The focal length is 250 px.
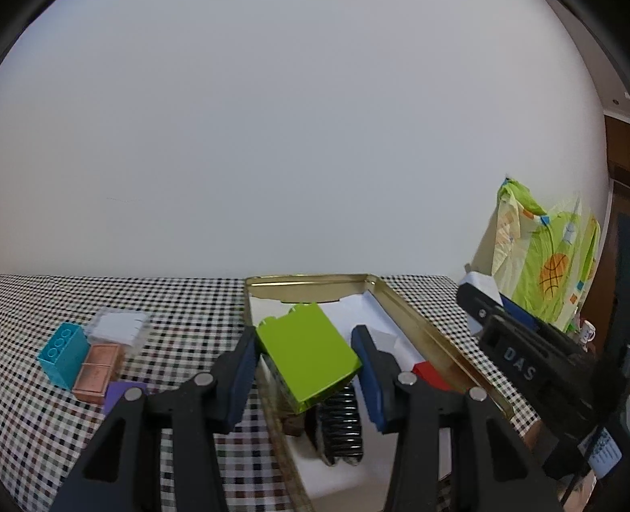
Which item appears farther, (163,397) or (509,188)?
(509,188)

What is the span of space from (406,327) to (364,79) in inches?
15.34

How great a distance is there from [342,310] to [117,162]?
1.387 ft

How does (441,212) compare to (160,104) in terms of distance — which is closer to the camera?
(160,104)

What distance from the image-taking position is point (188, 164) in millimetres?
317

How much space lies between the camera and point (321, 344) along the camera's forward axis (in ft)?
0.33

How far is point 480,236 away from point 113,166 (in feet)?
2.67

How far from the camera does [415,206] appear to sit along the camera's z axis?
0.46 meters

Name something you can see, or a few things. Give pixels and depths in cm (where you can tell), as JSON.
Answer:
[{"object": "purple block", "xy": [114, 392], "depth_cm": 13.7}, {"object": "checkered desk", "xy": [184, 300], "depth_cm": 31.9}, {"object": "copper-coloured block", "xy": [99, 367]}, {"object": "teal brick", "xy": [65, 358]}, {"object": "gold tray", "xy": [432, 337], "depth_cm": 25.8}, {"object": "green block", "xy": [307, 358], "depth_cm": 9.5}]

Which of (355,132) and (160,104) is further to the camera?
(355,132)

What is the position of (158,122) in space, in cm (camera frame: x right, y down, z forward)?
(-22.9, -20.3, 27.4)

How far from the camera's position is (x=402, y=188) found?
0.43m

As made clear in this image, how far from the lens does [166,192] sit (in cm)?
32.3

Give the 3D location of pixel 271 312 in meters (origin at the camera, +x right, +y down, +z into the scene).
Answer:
(-0.056, 0.073, 0.310)

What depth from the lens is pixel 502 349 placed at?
0.09 m

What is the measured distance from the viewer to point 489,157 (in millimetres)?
466

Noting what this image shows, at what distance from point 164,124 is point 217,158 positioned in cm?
10.6

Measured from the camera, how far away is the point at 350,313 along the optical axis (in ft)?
1.14
